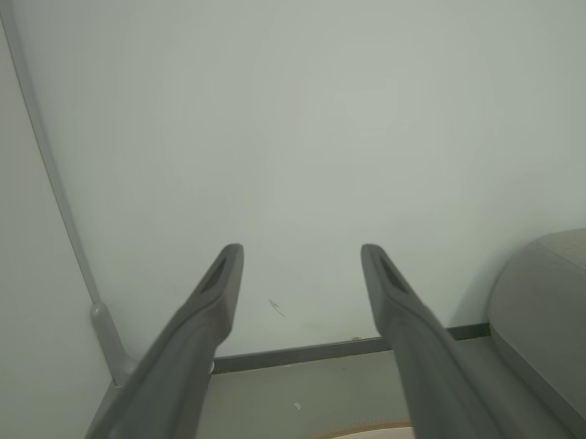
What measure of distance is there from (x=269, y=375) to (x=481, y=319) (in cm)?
56.2

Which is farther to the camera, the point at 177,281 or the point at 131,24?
the point at 177,281

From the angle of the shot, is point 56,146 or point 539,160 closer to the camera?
point 56,146

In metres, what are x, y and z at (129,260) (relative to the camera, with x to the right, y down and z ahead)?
(-0.310, 0.077, 0.579)

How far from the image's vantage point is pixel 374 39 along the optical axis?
1.533ft

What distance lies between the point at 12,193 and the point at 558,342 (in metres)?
0.90

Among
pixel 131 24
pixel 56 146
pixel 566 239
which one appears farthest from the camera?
pixel 566 239

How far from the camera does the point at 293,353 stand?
2.376 feet

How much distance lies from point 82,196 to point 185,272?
22.7cm

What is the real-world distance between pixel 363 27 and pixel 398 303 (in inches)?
20.11

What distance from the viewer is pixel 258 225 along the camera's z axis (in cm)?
58.2

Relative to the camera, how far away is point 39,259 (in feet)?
1.47

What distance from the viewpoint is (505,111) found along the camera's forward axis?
1.741 ft

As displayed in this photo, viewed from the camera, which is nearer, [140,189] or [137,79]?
[137,79]

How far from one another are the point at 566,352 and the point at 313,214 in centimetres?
51.4

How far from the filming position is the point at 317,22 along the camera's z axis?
451 millimetres

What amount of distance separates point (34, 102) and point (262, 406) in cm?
69.1

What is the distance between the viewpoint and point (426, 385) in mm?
60

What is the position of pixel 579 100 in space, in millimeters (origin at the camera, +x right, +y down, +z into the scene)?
(565, -234, 530)

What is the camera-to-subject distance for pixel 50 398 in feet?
1.47

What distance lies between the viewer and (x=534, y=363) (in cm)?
56.0

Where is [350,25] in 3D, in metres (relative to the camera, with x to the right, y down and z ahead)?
(0.092, -0.309, 0.456)

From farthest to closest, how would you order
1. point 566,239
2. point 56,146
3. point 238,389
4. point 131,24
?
1. point 238,389
2. point 566,239
3. point 56,146
4. point 131,24
